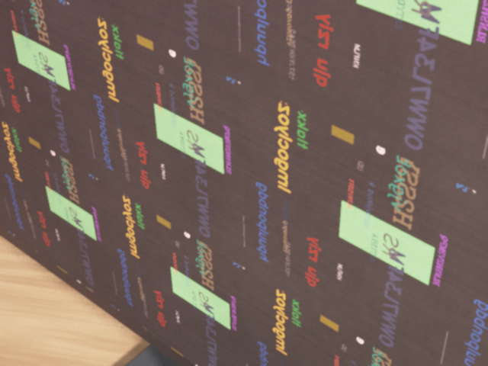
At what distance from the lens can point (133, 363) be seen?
0.55 metres

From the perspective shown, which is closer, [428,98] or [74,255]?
[428,98]

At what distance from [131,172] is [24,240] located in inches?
5.99

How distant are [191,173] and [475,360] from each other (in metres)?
0.13

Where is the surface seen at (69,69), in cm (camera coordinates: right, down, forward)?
(-7.5, -4.9, 36.9)

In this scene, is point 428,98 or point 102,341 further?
point 102,341

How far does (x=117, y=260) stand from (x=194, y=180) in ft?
0.34

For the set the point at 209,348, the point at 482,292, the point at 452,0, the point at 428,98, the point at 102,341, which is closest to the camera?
the point at 452,0

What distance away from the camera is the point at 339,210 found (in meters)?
0.29

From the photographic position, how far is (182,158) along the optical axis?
345 millimetres

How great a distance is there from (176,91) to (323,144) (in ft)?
0.23

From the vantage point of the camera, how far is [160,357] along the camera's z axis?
55.0 cm

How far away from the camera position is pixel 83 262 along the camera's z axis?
0.46m

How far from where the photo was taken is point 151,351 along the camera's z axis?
55.4 cm

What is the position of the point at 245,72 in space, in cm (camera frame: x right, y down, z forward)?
(0.1, -3.8, 29.2)

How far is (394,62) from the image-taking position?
24.6cm

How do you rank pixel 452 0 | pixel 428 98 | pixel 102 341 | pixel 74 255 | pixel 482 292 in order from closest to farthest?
pixel 452 0, pixel 428 98, pixel 482 292, pixel 74 255, pixel 102 341

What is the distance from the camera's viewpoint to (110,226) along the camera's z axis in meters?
0.42

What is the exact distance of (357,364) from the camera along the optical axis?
33.6 centimetres

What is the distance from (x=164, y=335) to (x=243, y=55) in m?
0.20

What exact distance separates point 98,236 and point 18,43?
0.345 ft

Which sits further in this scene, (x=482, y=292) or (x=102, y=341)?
(x=102, y=341)

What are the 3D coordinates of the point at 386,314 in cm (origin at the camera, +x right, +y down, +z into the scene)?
(5.1, 4.7, 30.7)
